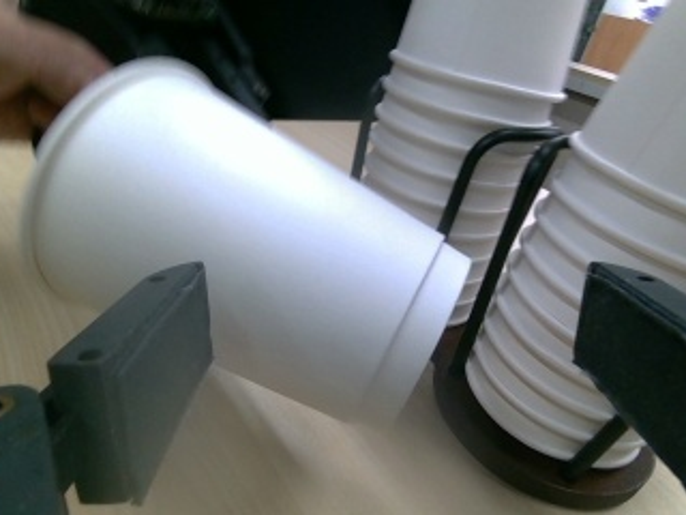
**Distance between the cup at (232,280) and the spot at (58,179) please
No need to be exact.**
My estimate is 0.05 metres.

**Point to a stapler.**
I can't find the stapler in this picture.

